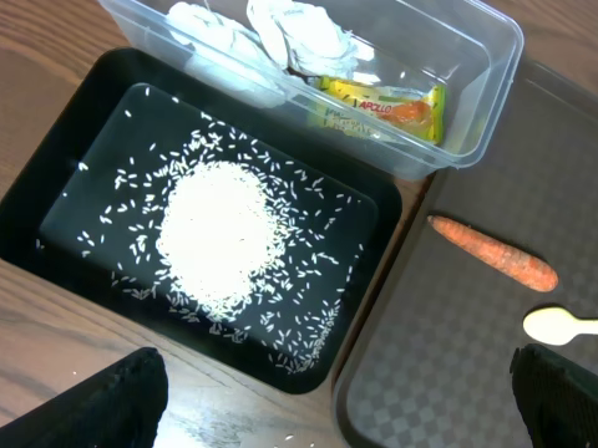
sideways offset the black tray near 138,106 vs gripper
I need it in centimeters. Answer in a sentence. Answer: Lining my fingers up with the black tray near 138,106 takes a sideways move of 17.3 cm to the left.
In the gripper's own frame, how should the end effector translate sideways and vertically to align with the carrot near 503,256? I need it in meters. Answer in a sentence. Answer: Aligning the claw with the carrot near 503,256 in the tool frame takes 0.156 m to the right and 0.121 m down.
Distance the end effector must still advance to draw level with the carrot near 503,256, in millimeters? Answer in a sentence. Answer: The along-axis distance from the fingertips to the carrot near 503,256 works out to 255 mm.
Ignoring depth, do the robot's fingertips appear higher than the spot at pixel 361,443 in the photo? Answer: Yes.
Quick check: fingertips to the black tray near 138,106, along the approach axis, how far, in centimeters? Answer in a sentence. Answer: The remaining forward travel before the fingers are even with the black tray near 138,106 is 29.0 cm.
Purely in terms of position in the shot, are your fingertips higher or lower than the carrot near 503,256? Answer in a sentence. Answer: In the shot, the fingertips appear lower than the carrot near 503,256.
